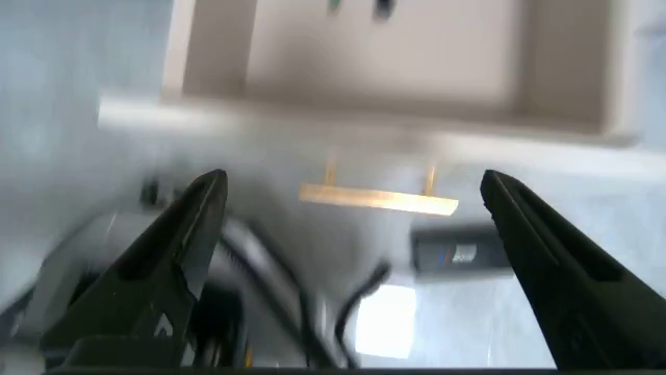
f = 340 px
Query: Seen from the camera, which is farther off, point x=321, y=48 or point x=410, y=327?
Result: point x=410, y=327
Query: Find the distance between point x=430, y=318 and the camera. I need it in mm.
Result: 821 mm
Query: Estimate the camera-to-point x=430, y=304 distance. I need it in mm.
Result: 818 mm
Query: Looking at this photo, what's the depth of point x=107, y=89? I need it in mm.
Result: 838 mm
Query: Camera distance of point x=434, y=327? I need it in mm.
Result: 821 mm
